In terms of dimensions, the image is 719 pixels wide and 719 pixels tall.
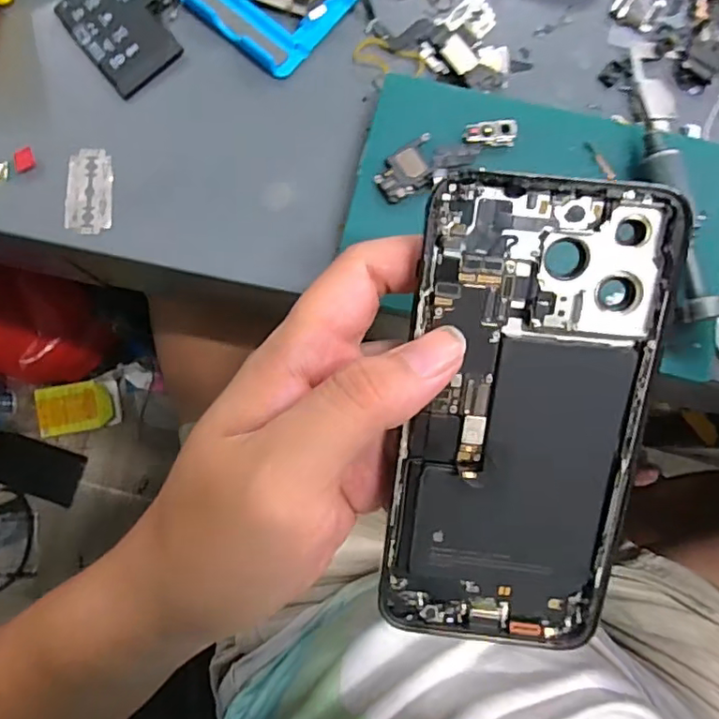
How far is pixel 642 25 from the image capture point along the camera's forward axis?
0.284 meters

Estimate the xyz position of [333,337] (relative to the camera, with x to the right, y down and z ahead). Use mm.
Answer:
(-9, -7, 176)

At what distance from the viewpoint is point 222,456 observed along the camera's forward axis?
15.7 centimetres

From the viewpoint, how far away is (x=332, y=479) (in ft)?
0.515

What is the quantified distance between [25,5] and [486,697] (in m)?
0.432

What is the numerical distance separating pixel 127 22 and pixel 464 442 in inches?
10.00

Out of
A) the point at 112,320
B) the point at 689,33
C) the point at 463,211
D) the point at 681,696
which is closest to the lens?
the point at 463,211

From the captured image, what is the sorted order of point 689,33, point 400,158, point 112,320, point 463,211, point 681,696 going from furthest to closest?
point 112,320 > point 681,696 > point 689,33 > point 400,158 > point 463,211

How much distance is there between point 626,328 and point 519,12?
0.188 m

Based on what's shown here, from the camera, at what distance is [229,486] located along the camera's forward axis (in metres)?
0.153

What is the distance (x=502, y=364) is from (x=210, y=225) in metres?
0.155

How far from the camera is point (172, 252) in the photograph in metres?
0.260

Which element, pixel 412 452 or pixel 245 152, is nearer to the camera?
pixel 412 452

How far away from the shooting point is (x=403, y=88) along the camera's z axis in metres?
0.259

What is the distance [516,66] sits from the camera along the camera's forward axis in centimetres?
28.0

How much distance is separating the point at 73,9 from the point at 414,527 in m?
0.287

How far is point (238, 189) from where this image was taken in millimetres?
269

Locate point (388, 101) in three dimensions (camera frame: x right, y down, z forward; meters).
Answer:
(0.013, -0.118, 0.259)

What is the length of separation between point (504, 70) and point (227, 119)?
13.7cm

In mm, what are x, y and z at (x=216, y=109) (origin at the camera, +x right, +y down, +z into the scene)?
(-71, -123, 272)

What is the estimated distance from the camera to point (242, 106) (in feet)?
0.896

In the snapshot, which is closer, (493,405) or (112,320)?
(493,405)
